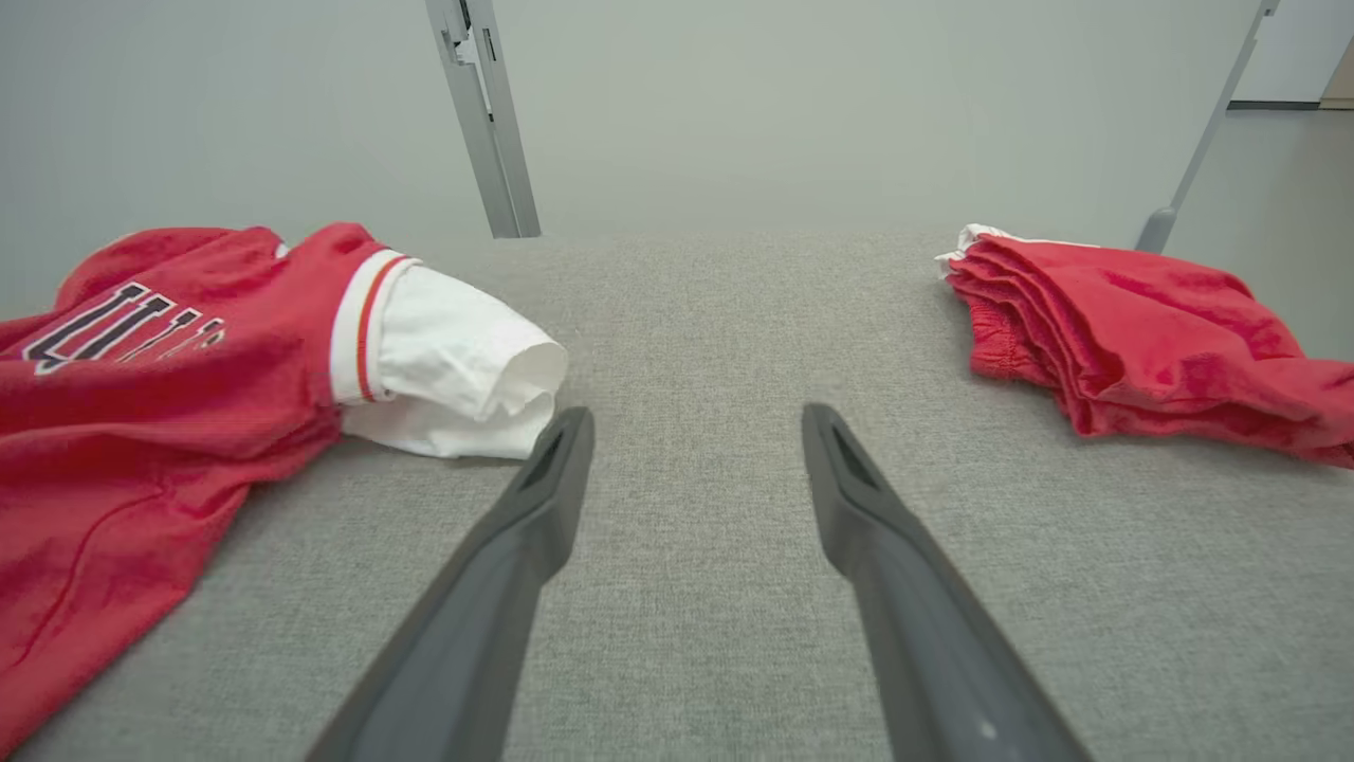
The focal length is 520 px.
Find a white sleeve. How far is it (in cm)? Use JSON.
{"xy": [468, 363], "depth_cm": 20.0}
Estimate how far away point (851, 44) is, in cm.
64.2
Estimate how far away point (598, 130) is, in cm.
70.1
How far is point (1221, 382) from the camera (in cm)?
19.6
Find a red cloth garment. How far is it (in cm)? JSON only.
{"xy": [185, 366], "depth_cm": 18.6}
